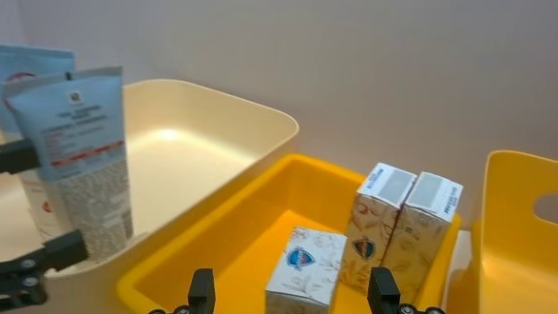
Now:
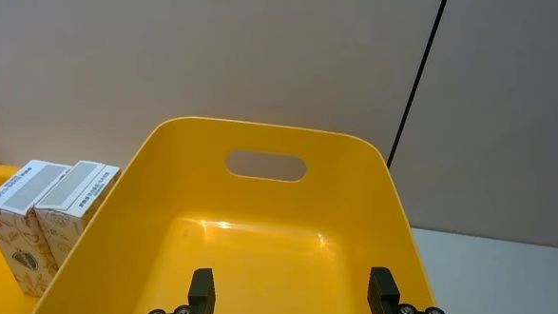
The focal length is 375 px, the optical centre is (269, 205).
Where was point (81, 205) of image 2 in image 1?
[445, 211]
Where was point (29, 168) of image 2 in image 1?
[382, 170]
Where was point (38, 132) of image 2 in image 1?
[333, 142]
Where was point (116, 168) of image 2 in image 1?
[460, 186]
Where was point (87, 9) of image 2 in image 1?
[440, 42]
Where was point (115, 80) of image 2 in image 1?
[434, 107]
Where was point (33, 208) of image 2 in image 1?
[403, 204]
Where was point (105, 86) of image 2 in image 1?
[421, 111]
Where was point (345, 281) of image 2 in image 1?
out of view
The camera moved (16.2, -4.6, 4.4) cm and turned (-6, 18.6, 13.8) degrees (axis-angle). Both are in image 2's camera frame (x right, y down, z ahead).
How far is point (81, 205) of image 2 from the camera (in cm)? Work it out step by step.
In image 1: (445, 211)
Lens distortion: small
Without the rotation = (445, 211) rotated by (6, -18.6, -13.8) degrees = (306, 148)
Shift in x = 306 - 81 = 225 px
Pixels from centre = 306 - 269 = 37 px
Depth = (focal length × move right - pixels from centre × move ahead) / shift = (375 × 16.2 - 37 × 4.4) / 225 = (6075 - 162.8) / 225 = 5912.2 / 225 = 26.3 cm
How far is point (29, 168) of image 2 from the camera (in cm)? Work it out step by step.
In image 1: (382, 170)
Lens distortion: small
Without the rotation = (382, 170) rotated by (6, -18.6, -13.8) degrees = (243, 121)
Shift in x = 243 - 29 = 214 px
Pixels from centre = 243 - 269 = -26 px
Depth = (focal length × move right - pixels from centre × move ahead) / shift = (375 × 16.2 - (-26) × 4.4) / 214 = (6075 - (-114.4)) / 214 = 6189.4 / 214 = 28.9 cm
